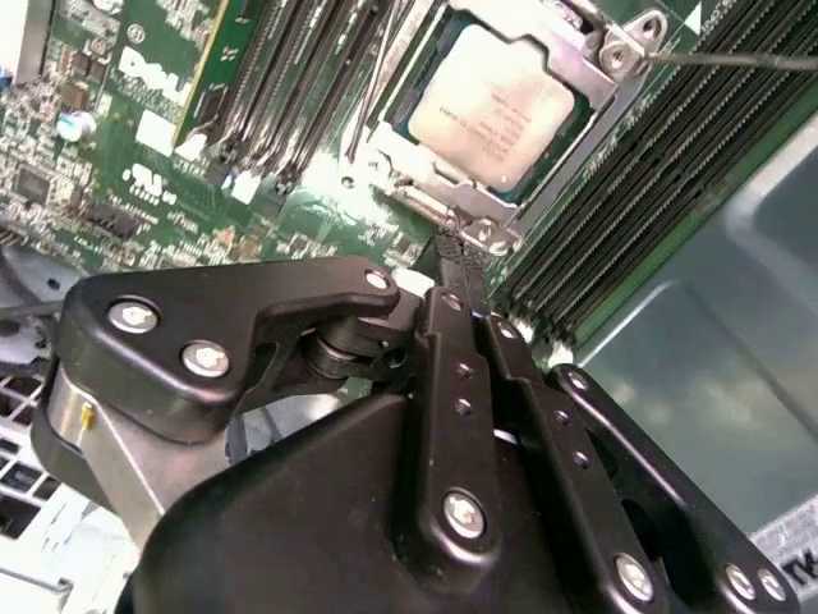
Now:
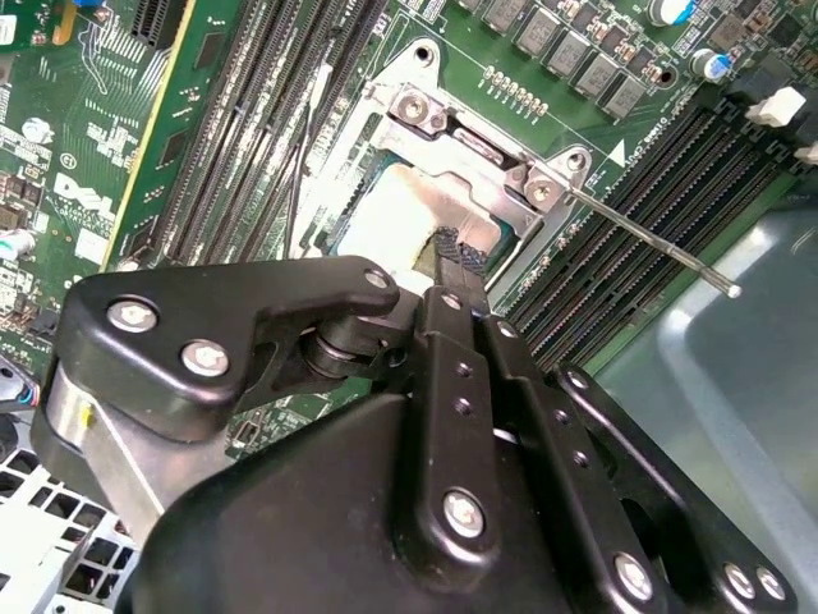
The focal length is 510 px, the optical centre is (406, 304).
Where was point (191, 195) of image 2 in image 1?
[259, 71]
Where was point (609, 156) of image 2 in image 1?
[685, 22]
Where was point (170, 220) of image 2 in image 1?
[236, 99]
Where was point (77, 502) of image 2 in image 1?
hidden
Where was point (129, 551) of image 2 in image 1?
hidden
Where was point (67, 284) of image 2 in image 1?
[125, 174]
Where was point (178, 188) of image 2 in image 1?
[248, 60]
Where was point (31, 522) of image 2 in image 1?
hidden
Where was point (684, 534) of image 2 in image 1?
on the gripper
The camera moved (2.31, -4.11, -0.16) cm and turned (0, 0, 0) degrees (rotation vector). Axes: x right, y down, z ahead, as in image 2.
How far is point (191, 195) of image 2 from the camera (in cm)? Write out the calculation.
Same point in image 1: (259, 71)
Lens distortion: small
Without the rotation = (259, 71) rotated by (0, 0, 0) degrees = (259, 71)
Parallax in y = 71 − 195 = -124 px
Pixels from centre = 71 − 304 = -233 px
Depth = (focal length × move down − pixels from centre × move ahead) ÷ parallax = (510 × (-4.11) − (-233) × (-0.16)) ÷ (-124) = (-2096.1 − 37.28) ÷ (-124) = -2133.38 ÷ (-124) = 17.2 cm
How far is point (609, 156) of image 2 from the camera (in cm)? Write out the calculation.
Same point in image 1: (685, 22)
Lens distortion: small
Without the rotation = (685, 22) rotated by (0, 0, 0) degrees = (685, 22)
Parallax in y = 22 − 156 = -134 px
Pixels from centre = 22 − 304 = -282 px
Depth = (focal length × move down − pixels from centre × move ahead) ÷ parallax = (510 × (-4.11) − (-282) × (-0.16)) ÷ (-134) = (-2096.1 − 45.12) ÷ (-134) = -2141.22 ÷ (-134) = 16.0 cm
